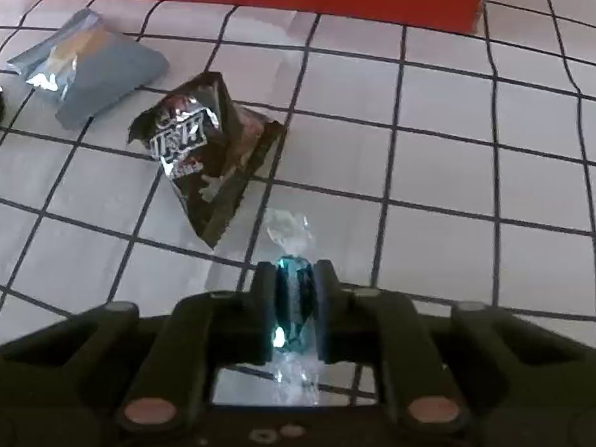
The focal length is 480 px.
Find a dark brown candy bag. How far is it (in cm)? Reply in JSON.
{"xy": [209, 142], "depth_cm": 16.3}
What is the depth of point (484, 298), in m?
0.162
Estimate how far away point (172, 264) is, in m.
0.174
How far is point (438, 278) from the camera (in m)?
0.168
